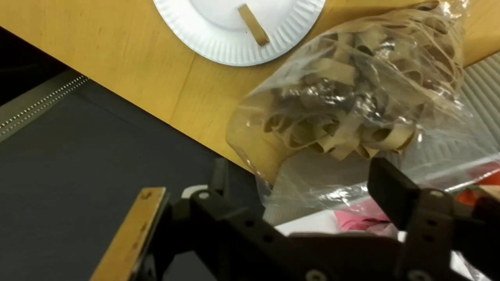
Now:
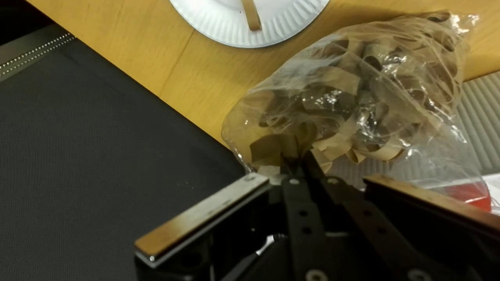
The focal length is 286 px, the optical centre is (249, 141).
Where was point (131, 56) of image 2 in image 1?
[140, 89]
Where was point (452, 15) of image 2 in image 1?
[441, 2]
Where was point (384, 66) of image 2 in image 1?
[376, 52]
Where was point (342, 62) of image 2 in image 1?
[334, 54]
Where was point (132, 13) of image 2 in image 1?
[137, 48]
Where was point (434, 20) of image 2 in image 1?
[424, 9]
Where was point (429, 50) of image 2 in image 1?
[421, 33]
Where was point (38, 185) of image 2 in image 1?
[61, 220]
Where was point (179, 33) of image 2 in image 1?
[182, 60]
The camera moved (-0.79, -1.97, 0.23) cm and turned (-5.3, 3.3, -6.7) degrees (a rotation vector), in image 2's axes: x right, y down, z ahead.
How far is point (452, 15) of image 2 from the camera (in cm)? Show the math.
Match in image 1: (441, 2)
Lens distortion: small
With the camera's turn undone = (441, 2) rotated by (5.3, -3.3, 6.7) degrees = (442, -3)
Parallax in y = -3 - 15 = -18 px
Pixels from centre = -3 - 141 = -144 px
Depth = (focal length * move down - pixels from centre * move ahead) / parallax = (286 * (-1.97) - (-144) * 0.23) / (-18) = (-563.42 - (-33.12)) / (-18) = -530.3 / (-18) = 29.5 cm
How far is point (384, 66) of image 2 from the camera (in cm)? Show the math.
Match in image 1: (376, 52)
Lens distortion: small
With the camera's turn undone = (376, 52) rotated by (5.3, -3.3, 6.7) degrees = (371, 40)
Parallax in y = 40 - 66 = -26 px
Pixels from centre = 40 - 141 = -101 px
Depth = (focal length * move down - pixels from centre * move ahead) / parallax = (286 * (-1.97) - (-101) * 0.23) / (-26) = (-563.42 - (-23.23)) / (-26) = -540.19 / (-26) = 20.8 cm
